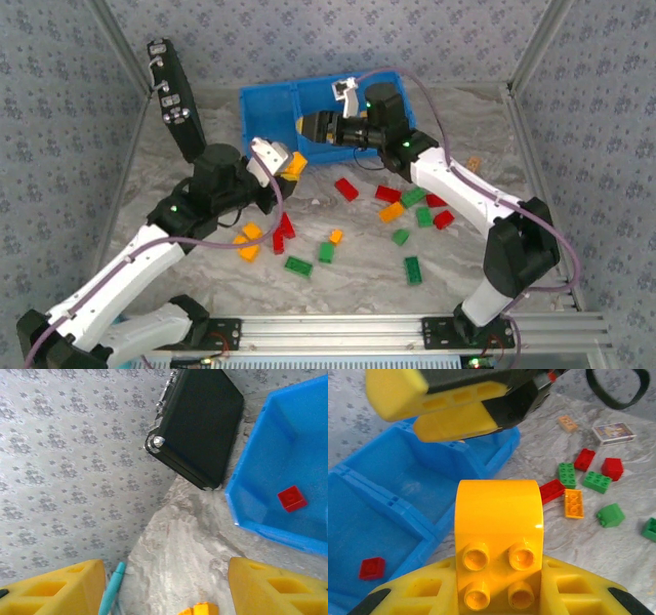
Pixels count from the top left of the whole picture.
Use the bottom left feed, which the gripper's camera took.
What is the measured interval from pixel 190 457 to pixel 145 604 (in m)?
0.38

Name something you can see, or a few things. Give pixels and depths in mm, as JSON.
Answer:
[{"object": "teal pen", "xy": [110, 590], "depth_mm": 606}]

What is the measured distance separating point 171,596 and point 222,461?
34.0 centimetres

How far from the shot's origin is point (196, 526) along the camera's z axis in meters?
0.50

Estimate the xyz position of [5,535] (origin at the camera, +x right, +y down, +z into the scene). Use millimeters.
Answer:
(-440, 119, 547)

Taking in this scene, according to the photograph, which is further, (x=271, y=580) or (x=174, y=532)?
(x=174, y=532)

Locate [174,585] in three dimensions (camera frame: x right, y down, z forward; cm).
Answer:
(2.2, 21.9, 46.6)

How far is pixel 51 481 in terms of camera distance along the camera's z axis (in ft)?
1.85

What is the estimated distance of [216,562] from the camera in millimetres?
408

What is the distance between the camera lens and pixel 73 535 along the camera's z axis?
63.1 cm

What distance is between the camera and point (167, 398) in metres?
0.43

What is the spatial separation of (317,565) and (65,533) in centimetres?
62.3

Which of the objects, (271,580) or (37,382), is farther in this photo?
(37,382)

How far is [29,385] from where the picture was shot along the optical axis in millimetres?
489

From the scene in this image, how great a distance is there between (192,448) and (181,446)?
0.106 ft

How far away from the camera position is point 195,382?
0.45 m

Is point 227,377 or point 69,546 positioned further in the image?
point 69,546

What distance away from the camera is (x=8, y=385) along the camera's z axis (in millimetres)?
474
